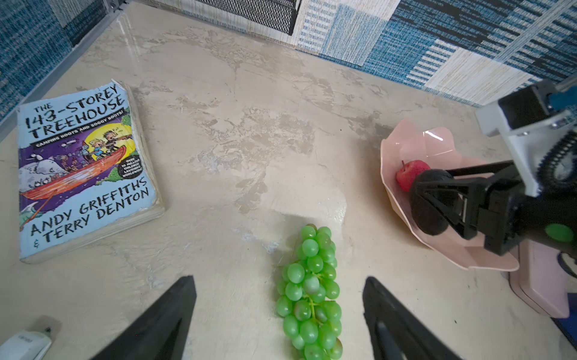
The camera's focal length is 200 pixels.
Prompt: Distance-wise, which is closer to the fingertips: the red apple or the pale-pink scalloped fruit bowl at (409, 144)?
Response: Among the red apple and the pale-pink scalloped fruit bowl, the end effector's fingertips are closer to the red apple.

